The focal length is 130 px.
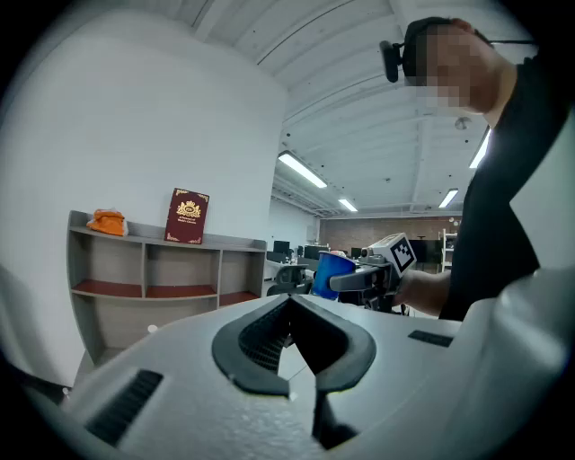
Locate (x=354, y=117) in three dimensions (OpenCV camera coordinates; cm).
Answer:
(86.0, -143.6, 135.7)

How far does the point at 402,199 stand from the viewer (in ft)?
11.194

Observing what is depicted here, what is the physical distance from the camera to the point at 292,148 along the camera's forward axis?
7.217ft

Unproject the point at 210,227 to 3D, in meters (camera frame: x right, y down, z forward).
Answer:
(-0.401, -0.003, 0.651)

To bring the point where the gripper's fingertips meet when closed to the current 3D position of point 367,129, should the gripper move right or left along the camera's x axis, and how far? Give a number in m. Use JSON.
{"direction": "right", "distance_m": 1.102}

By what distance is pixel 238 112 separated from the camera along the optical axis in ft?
2.400

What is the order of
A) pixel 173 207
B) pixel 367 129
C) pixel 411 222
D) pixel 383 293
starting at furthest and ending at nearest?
1. pixel 411 222
2. pixel 367 129
3. pixel 173 207
4. pixel 383 293

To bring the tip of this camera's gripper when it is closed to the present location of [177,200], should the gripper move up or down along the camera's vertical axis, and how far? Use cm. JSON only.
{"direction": "up", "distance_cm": 17.0}

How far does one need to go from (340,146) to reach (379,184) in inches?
67.52

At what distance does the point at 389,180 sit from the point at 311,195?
221.4 centimetres

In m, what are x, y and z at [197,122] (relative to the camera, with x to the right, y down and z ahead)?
(-0.500, -0.585, 0.553)

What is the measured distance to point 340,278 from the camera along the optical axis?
0.199 meters

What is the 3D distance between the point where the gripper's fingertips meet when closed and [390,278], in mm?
186

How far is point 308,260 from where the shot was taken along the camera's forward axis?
9.110 ft

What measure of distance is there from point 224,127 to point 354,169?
8.655 feet

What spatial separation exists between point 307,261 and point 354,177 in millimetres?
2182

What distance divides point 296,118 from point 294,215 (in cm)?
340.0

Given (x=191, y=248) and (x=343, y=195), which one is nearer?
(x=191, y=248)

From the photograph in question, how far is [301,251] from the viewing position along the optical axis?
4.468m

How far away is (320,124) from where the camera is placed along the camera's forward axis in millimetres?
1592

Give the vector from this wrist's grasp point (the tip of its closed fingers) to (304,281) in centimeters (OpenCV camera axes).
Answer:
(13.4, 41.2, 101.7)

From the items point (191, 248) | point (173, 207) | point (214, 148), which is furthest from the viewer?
point (214, 148)

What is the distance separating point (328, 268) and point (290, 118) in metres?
2.051

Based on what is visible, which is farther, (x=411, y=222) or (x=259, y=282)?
(x=411, y=222)

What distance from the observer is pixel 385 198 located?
3560mm

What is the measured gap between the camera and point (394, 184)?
2748 mm

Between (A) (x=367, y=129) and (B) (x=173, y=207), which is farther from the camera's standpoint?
(A) (x=367, y=129)
